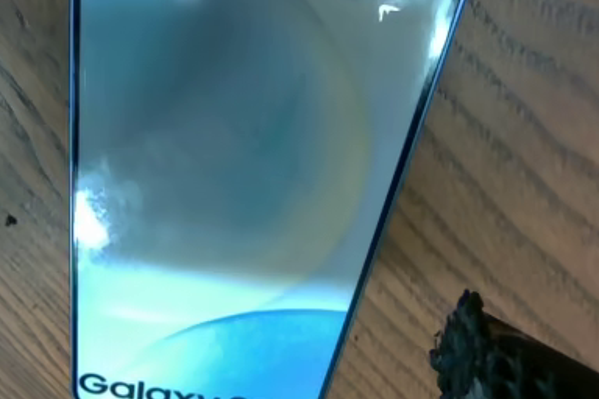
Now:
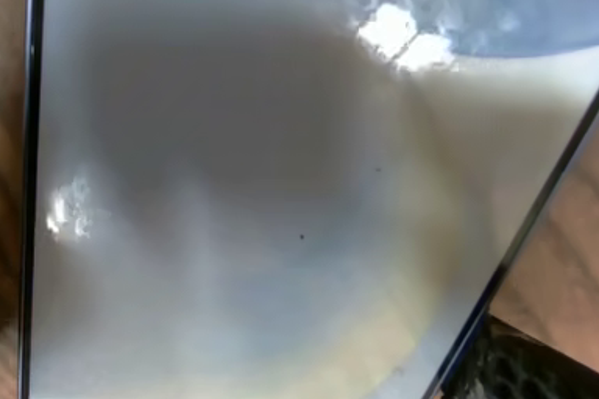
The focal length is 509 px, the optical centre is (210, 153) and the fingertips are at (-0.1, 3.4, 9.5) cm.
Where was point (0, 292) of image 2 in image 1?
[38, 193]
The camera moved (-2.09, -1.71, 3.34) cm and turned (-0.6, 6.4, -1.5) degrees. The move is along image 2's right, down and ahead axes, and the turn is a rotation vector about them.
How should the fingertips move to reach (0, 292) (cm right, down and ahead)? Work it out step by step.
Match in image 1: (38, 193)
Lens distortion: small
With the camera's turn undone = (38, 193) rotated by (0.6, -6.4, 1.5) degrees = (-29, 184)
Disparity in y = 184 - 292 = -108 px
Pixels from centre = 184 - 153 = 31 px
Depth = (focal length * move down - pixels from centre * move ahead) / disparity = (509 * (-1.71) - 31 * 3.34) / (-108) = (-870.39 - 103.54) / (-108) = -973.93 / (-108) = 9.0 cm
Right of the camera = (x - centre x) * depth / focal length = (0 - 210) * 9.0 / 509 = -3.7 cm
Down from the camera = (y - centre y) * depth / focal length = (292 - 153) * 9.0 / 509 = 2.5 cm
From the fingertips = (right, down, depth) - fingertips = (-3.7, 2.5, 9.0) - (-0.1, 3.4, 9.5) = (-3.6, -0.9, -0.5) cm
Is that point where the fingertips would close? maybe
